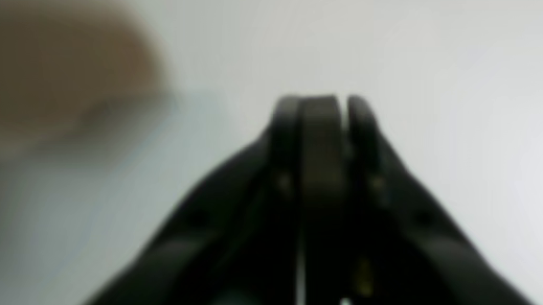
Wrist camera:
Can you tell how far the spot at <20, 69> is from the camera? [inches]
6.6 inches.
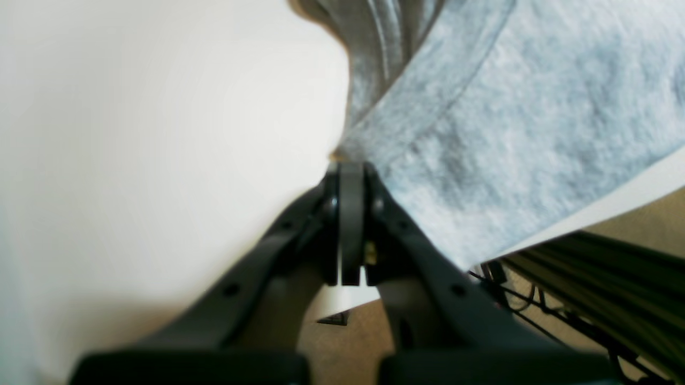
Can you tell how far the spot at <251, 305> is from the camera? [inches]
2.4 inches.
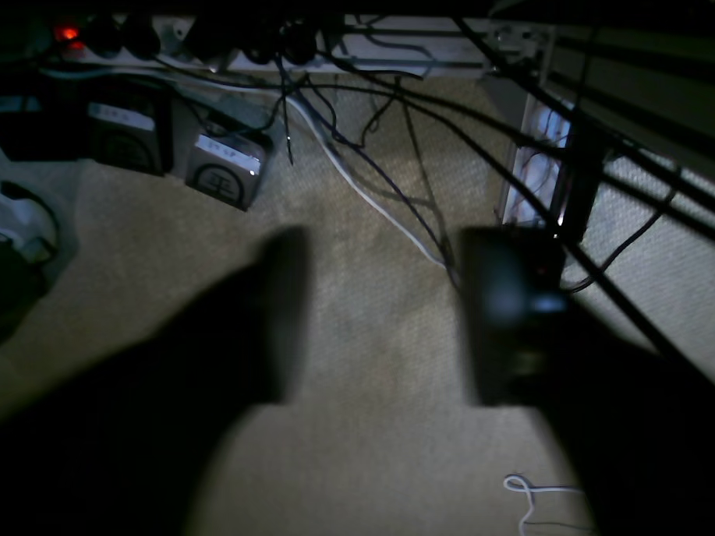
Can you tell how far the spot at <415, 368> is from the camera? [inches]
16.4 inches.
